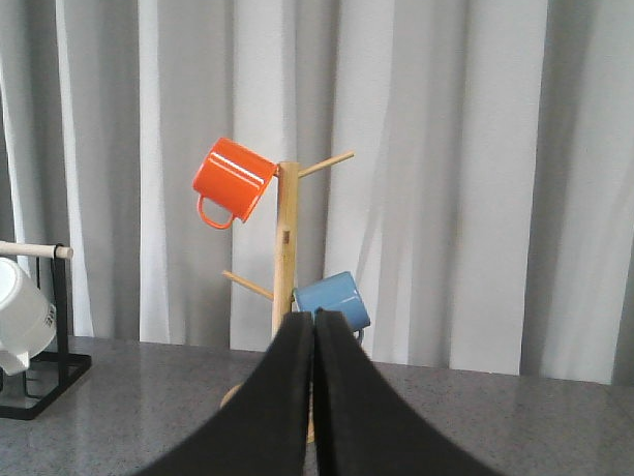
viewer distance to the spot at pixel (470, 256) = 0.683 metres.
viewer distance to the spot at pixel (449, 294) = 0.713 metres.
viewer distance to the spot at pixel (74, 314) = 0.757 metres.
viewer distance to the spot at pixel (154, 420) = 0.565 metres.
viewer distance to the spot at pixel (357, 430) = 0.067 metres.
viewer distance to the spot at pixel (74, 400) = 0.592 metres.
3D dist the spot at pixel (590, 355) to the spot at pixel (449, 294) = 0.202 metres.
